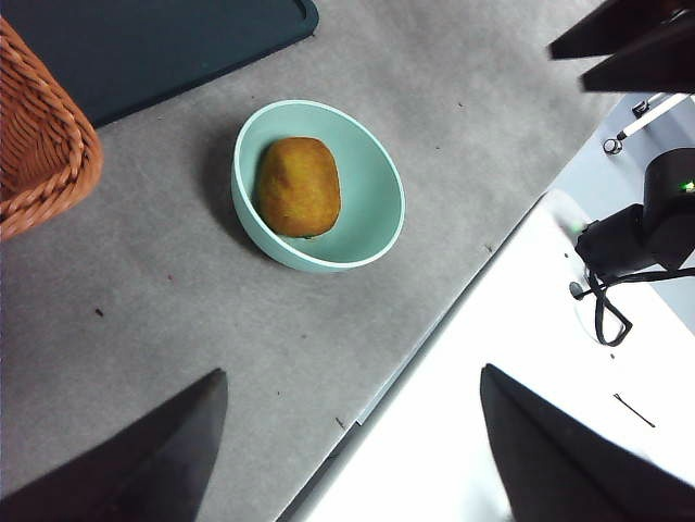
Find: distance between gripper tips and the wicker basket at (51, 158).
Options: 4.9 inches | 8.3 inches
8.3 inches
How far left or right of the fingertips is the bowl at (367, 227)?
0.3 inches right
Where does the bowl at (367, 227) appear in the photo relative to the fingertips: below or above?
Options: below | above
above
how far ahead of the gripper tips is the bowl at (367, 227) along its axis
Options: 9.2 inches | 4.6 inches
9.2 inches
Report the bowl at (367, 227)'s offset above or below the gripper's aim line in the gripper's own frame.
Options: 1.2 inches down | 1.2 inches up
1.2 inches down
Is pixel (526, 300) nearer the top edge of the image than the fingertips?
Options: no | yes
yes
